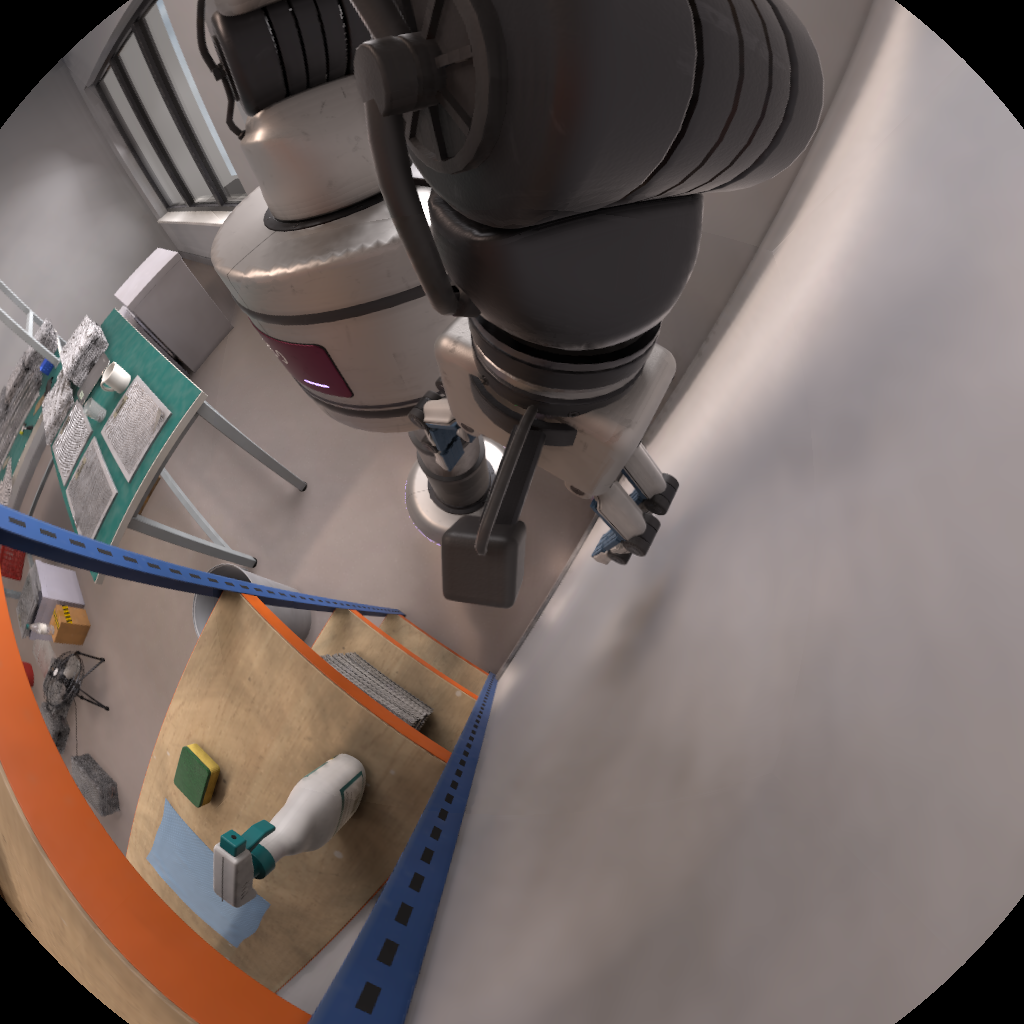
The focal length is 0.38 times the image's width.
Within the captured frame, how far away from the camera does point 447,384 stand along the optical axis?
0.152 meters

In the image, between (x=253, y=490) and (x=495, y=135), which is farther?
(x=253, y=490)

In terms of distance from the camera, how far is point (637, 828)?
87 mm

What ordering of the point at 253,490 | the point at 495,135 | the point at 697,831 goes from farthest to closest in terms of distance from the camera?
the point at 253,490
the point at 697,831
the point at 495,135

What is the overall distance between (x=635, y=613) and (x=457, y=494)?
2.447ft

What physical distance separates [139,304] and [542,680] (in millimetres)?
2493

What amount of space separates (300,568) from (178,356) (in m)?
1.625

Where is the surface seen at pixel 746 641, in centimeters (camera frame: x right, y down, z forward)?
(7.6, 4.2, 10.4)

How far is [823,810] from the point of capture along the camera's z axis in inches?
1.50

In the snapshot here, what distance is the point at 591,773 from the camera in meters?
0.146

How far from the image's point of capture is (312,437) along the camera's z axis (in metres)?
1.584

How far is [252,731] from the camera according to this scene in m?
0.402

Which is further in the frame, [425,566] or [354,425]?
[425,566]

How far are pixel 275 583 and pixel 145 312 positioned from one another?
1737 millimetres

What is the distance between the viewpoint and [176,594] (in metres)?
1.364

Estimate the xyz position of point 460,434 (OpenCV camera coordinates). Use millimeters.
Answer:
(-39, -58, 285)

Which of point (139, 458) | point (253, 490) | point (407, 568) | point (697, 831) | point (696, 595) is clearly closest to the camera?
point (697, 831)

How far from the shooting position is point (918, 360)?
6.2 cm

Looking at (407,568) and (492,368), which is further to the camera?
(407,568)

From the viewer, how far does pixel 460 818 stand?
11.28 inches

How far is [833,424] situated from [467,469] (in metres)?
0.790

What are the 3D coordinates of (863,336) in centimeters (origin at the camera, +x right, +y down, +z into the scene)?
(14.4, -7.2, 9.9)

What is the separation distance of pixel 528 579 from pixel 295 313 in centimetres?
125.5
